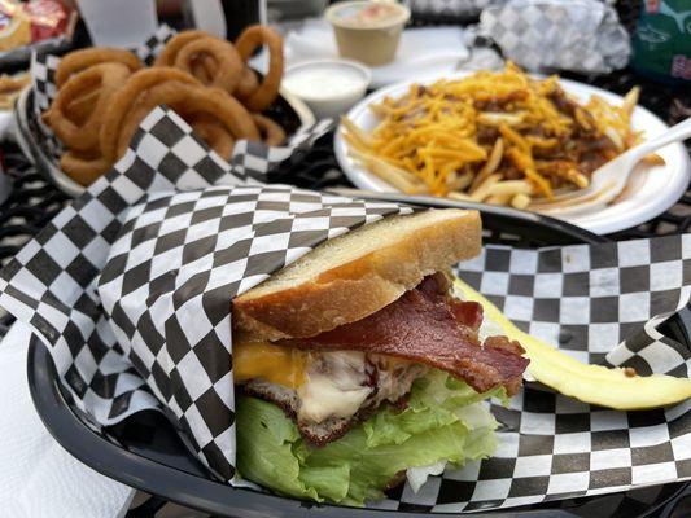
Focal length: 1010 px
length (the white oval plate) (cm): 22.4
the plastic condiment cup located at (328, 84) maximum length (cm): 6.7
